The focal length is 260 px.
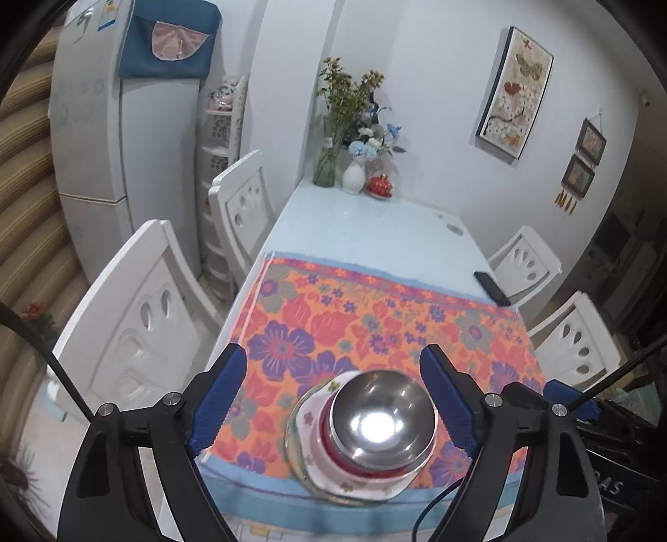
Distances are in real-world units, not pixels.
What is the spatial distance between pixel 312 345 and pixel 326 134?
32.22 inches

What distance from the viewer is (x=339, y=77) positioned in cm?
70.1

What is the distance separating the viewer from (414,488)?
270 millimetres

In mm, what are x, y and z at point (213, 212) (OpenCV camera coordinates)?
(-271, -153, 536)

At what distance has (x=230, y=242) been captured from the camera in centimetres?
59.1

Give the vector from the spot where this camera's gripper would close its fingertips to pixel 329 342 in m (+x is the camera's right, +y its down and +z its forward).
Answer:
(-0.002, 0.079, 0.320)

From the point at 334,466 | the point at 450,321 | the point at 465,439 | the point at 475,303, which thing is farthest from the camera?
the point at 475,303

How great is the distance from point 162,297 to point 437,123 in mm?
1138

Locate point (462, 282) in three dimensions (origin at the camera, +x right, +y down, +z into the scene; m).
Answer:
(0.403, 0.012, 0.714)

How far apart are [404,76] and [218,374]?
113.9 cm

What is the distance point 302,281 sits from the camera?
21.76 inches

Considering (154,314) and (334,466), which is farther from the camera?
(154,314)

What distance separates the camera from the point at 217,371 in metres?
0.09

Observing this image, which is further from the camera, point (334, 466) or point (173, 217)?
point (173, 217)

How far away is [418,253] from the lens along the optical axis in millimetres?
772

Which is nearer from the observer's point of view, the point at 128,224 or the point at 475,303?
the point at 475,303

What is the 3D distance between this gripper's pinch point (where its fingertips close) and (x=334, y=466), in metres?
0.19

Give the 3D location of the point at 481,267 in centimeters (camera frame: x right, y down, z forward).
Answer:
(55.2, -4.2, 82.5)

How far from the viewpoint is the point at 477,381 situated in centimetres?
43.9

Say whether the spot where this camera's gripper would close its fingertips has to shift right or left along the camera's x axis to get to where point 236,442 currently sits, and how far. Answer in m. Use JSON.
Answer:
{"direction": "left", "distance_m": 0.128}

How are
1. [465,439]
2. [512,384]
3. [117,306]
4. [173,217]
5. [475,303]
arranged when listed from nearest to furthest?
1. [465,439]
2. [512,384]
3. [117,306]
4. [475,303]
5. [173,217]

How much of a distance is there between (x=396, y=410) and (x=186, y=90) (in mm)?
1235

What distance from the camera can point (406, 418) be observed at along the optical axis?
25.3 centimetres

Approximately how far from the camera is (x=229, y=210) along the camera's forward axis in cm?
59.1

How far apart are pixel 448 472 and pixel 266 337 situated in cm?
38.8

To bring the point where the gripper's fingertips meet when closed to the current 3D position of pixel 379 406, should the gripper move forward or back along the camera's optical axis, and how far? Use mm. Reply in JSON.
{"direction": "forward", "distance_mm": 133}

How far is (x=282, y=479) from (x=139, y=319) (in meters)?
0.32
